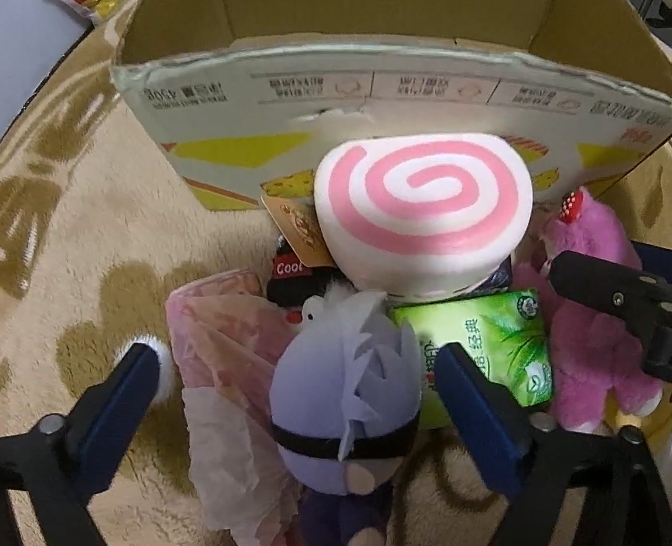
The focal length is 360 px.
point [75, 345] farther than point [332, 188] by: 3.6 cm
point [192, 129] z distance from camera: 11.3 cm
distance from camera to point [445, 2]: 18.8 cm
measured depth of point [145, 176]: 19.3 cm
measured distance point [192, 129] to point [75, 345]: 13.5 cm
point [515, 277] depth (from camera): 17.4 cm
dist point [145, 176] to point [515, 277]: 22.0 cm
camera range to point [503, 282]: 15.9 cm
